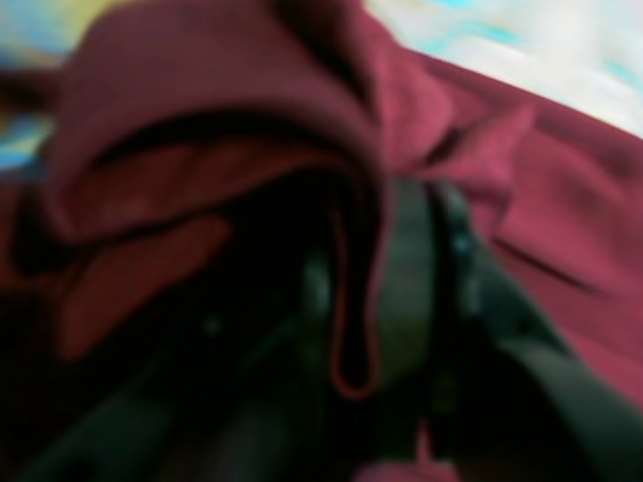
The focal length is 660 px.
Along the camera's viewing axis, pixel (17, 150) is 7.9 in out.
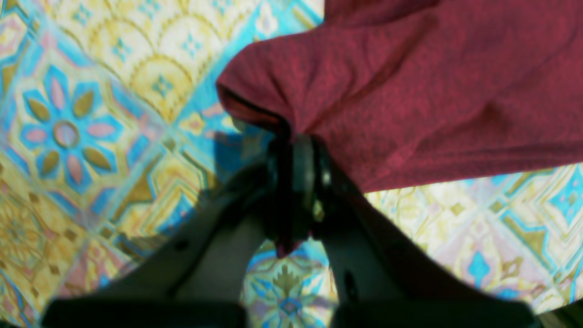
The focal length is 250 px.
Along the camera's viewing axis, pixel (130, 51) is 5.4 in out.
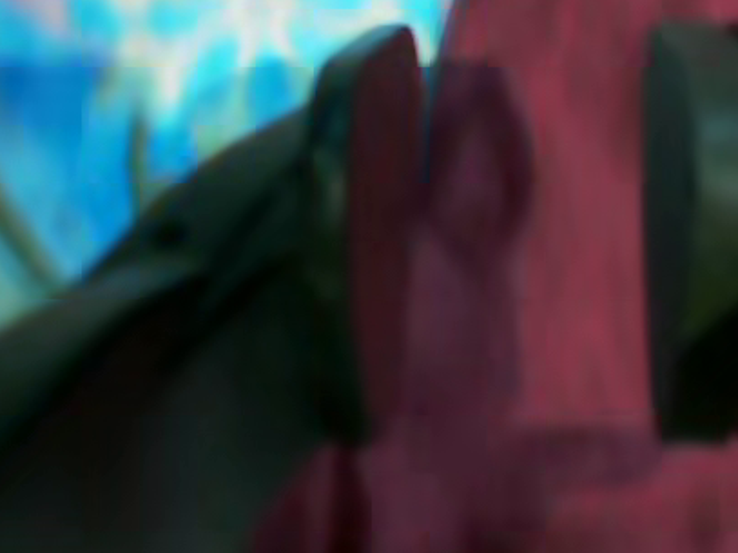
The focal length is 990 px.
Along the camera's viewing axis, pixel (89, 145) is 6.8 in out.
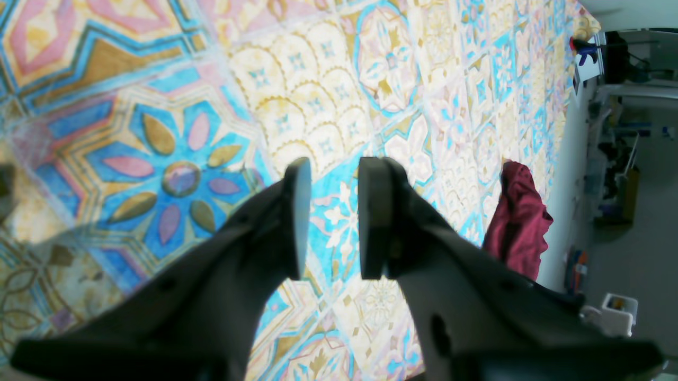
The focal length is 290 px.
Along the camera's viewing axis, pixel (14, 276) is 4.0 in out.
